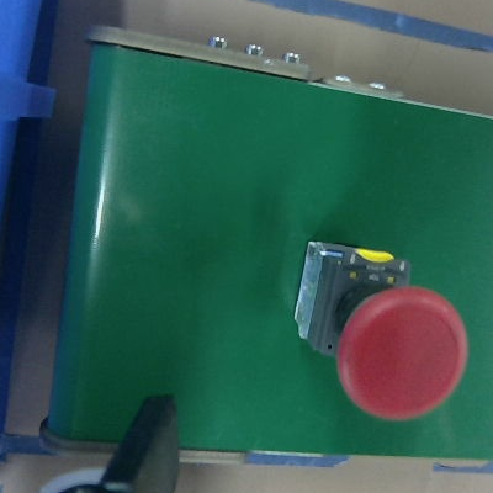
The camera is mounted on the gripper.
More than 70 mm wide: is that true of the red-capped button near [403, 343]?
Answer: no
